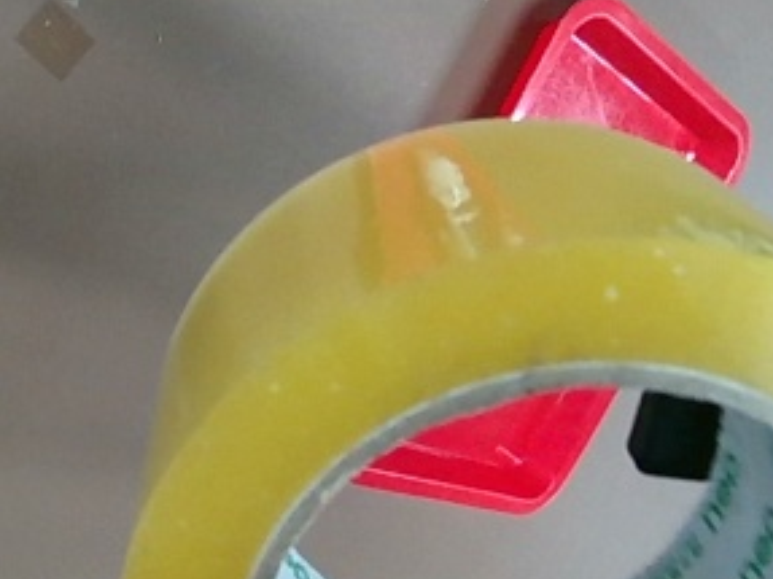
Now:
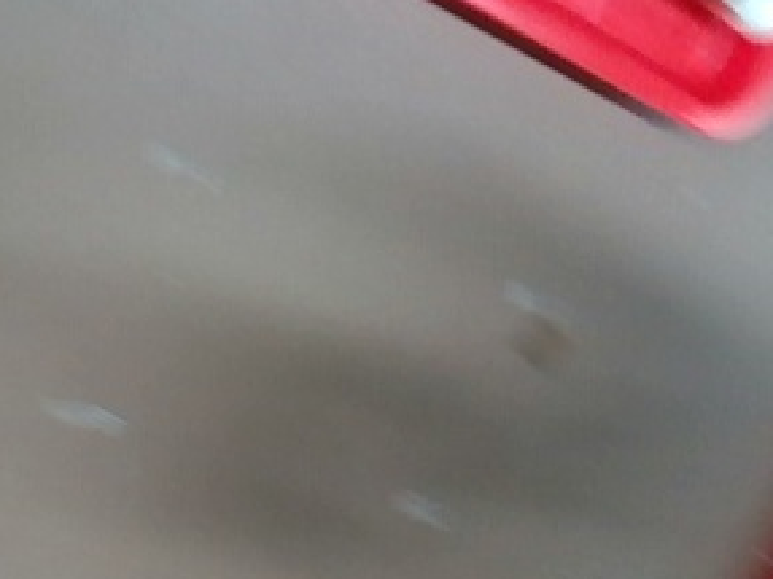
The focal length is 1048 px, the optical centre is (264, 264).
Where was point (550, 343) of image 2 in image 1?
[71, 40]
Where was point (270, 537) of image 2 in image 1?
out of view
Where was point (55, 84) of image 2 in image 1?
out of view
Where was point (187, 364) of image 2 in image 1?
out of view
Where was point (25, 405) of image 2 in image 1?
out of view
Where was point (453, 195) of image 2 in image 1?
out of view
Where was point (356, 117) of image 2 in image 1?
out of view
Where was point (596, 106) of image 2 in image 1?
out of view
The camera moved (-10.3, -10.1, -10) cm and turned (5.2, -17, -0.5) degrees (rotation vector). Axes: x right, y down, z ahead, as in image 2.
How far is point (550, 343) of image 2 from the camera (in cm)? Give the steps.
Same point in image 1: (71, 40)
Lens distortion: small
Without the rotation = (71, 40) rotated by (-5.2, 17, 0.5) degrees = (387, 140)
Shift in y = 140 - 343 = -203 px
Pixels from centre = 140 - 264 = -124 px
Depth = (focal length × move down - pixels from centre × move ahead) / shift = (1048 × (-10.1) - (-124) × (-10)) / (-203) = (-10584.8 - 1240) / (-203) = -11824.8 / (-203) = 58.3 cm
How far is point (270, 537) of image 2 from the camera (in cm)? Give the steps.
Same point in image 1: out of view, so can't triangulate
Estimated depth ≈ 56.0 cm
